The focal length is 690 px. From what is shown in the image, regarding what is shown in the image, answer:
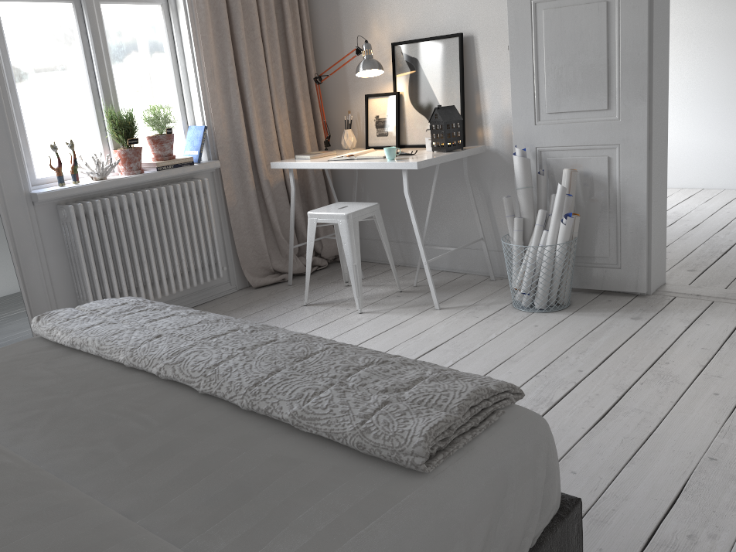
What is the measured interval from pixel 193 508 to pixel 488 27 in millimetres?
3216

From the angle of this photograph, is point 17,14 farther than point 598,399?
Yes

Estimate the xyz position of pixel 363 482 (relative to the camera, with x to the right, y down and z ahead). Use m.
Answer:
(-0.01, 0.34, 1.13)

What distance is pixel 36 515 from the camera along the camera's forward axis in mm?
1032

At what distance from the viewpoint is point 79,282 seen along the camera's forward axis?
3515 mm

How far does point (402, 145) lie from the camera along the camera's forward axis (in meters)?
4.13

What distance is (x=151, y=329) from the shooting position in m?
1.80

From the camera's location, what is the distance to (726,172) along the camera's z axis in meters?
5.86

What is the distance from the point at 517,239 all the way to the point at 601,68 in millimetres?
907

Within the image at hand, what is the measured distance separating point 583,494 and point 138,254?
2663mm

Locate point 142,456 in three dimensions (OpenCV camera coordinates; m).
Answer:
(-0.41, 0.33, 1.26)

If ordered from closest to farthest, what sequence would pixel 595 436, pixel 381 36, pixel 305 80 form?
pixel 595 436
pixel 381 36
pixel 305 80

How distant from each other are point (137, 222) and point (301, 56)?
1.56 metres

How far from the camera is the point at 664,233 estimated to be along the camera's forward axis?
354 cm

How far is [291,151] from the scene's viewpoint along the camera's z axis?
173 inches

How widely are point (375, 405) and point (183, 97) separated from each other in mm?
3228

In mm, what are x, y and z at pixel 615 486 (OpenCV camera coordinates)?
(705, 600, 1949)

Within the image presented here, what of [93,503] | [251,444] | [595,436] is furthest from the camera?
[595,436]

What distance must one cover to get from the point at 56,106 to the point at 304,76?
1.55 metres

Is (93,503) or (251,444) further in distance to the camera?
(251,444)

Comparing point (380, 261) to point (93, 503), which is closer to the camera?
point (93, 503)

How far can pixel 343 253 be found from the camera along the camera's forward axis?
410 centimetres

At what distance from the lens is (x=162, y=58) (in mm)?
3924
